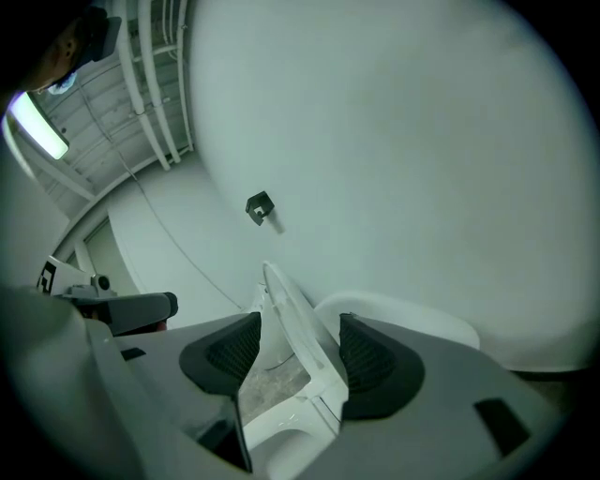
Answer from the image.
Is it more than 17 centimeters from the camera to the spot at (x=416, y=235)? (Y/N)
Y

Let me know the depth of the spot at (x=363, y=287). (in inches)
21.3 inches

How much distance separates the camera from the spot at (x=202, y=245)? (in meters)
1.557 meters

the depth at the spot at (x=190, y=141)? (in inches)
55.3 inches

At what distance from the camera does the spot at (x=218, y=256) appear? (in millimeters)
1608 millimeters

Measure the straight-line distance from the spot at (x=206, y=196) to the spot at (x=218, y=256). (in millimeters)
840 millimeters

